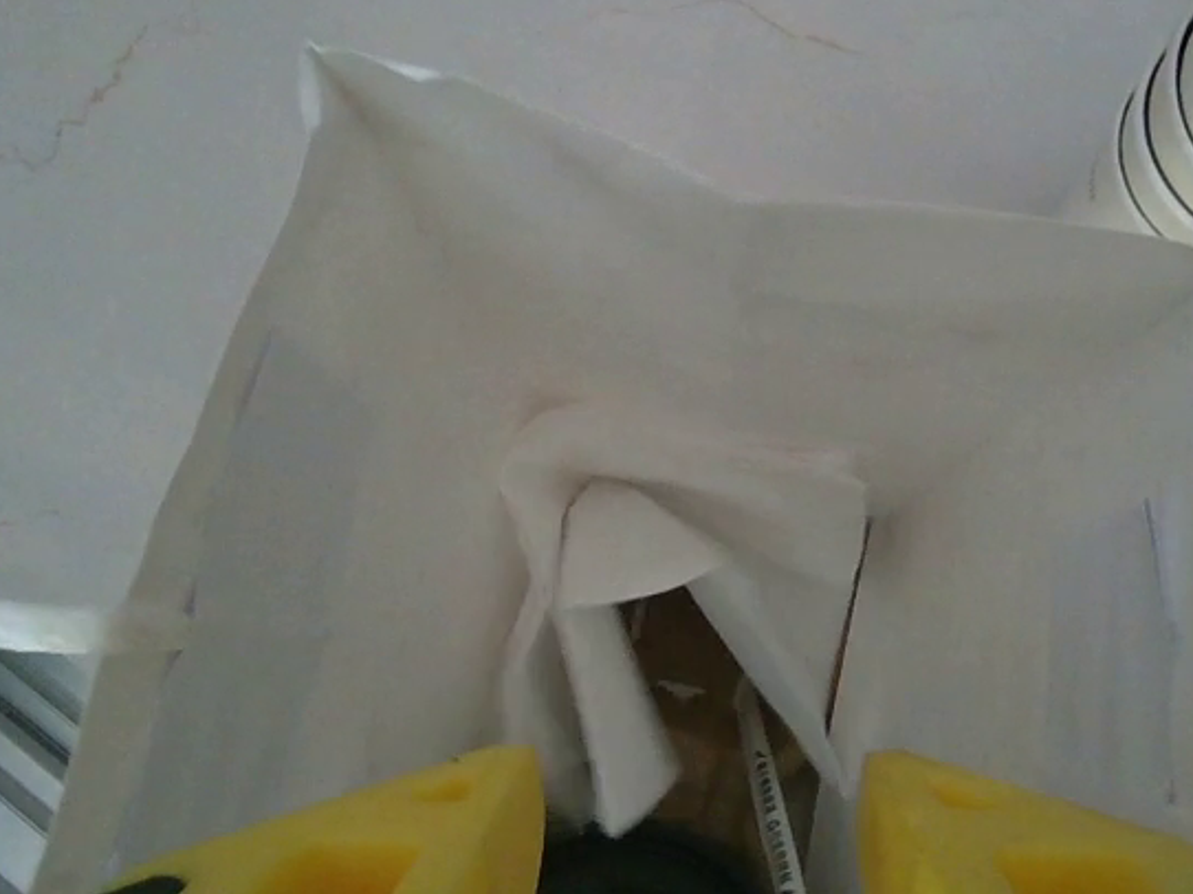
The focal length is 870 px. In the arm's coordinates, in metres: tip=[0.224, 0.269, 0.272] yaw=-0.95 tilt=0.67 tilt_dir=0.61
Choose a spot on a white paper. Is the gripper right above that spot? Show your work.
White paper: at (485, 265)
Going straight down, the gripper lands at: (693, 704)
Offset right in the picture: about -0.033 m
Offset up in the picture: about 0.073 m
Picture right, in the arm's axes = (cos(yaw), sin(yaw)) = (cos(-0.95), sin(-0.95)) = (0.582, -0.813)
Picture up, in the arm's axes = (-sin(yaw), cos(yaw)) = (0.813, 0.582)
Move = offset right * picture right + offset up * picture up = -0.033 * (0.582, -0.813) + 0.073 * (0.813, 0.582) = (0.040, 0.069) m
Target = tip + move = (0.224, 0.269) + (0.040, 0.069) = (0.264, 0.338) m
Length of the move = sqrt(0.040^2 + 0.069^2) = 0.080 m
Lined up (within 0.02 m)? 0.080 >= 0.02, so no
